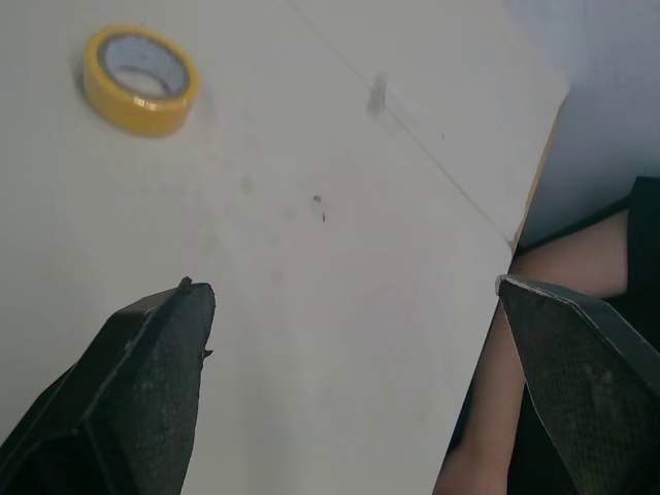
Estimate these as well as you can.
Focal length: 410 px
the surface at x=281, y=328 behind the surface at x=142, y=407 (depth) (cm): 13
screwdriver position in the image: not in frame
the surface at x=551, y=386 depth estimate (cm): 8
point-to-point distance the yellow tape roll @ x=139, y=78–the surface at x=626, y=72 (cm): 59
